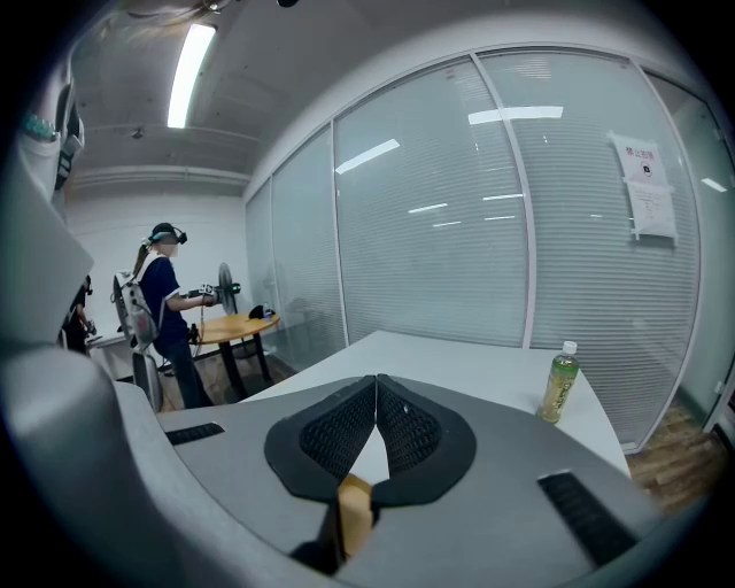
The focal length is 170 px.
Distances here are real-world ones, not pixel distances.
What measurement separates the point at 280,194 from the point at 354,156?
1.013 meters

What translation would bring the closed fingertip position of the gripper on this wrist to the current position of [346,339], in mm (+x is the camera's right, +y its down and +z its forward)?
(-186, 293, 1135)

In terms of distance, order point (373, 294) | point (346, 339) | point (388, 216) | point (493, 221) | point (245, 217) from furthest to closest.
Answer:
point (245, 217), point (346, 339), point (373, 294), point (388, 216), point (493, 221)

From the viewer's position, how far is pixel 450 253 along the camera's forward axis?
75.5 cm

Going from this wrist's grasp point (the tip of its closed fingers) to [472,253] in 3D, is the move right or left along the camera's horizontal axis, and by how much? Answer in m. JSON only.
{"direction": "right", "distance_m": 0.451}

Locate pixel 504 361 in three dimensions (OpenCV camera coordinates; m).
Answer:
(0.514, 0.268, 0.552)

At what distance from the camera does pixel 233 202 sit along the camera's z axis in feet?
7.062

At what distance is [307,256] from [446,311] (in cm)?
113.7

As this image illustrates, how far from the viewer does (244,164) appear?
214.8cm

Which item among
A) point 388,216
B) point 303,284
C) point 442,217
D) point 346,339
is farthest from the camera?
point 303,284

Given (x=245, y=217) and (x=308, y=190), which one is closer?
(x=308, y=190)

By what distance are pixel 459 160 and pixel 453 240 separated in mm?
393

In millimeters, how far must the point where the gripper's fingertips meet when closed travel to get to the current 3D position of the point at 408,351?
694

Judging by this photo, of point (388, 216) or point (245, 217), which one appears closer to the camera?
point (388, 216)

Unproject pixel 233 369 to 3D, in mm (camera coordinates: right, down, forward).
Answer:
(-1430, 793, 1420)

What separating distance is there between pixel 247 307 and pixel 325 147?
2.489 m

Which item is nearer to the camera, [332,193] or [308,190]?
[332,193]

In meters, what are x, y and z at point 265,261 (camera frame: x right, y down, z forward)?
(-1.299, -0.380, 1.903)

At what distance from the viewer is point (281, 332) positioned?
1931 mm

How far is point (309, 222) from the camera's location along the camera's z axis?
130.0 cm

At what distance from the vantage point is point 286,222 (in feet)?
4.967

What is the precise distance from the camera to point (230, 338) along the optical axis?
1.037 metres

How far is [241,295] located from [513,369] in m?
3.162

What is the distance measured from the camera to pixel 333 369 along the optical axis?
64.9cm

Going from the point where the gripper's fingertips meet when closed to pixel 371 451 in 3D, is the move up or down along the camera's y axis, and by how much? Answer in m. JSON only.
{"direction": "down", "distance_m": 0.291}

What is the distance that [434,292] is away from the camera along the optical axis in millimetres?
828

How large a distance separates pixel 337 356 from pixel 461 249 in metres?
0.745
